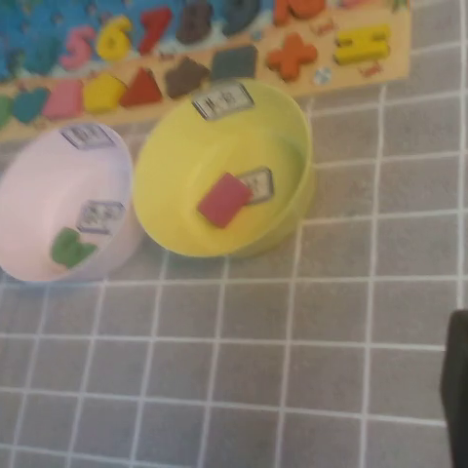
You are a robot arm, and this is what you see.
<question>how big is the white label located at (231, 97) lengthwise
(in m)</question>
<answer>Estimated 0.036 metres.</answer>
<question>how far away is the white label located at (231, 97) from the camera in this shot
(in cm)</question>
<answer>38.3 centimetres, roughly.</answer>
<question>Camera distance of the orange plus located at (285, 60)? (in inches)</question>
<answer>15.9 inches, roughly.</answer>
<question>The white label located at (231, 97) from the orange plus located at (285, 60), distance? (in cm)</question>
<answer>My estimate is 5.1 centimetres.</answer>
